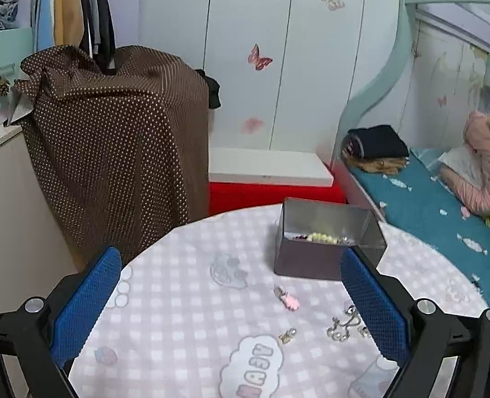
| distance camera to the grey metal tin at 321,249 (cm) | 33.6 |
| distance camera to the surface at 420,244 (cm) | 43.4 |
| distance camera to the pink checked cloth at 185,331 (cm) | 28.2 |
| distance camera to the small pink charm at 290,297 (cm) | 33.0 |
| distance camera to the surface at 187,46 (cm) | 119.2 |
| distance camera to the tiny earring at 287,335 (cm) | 28.9 |
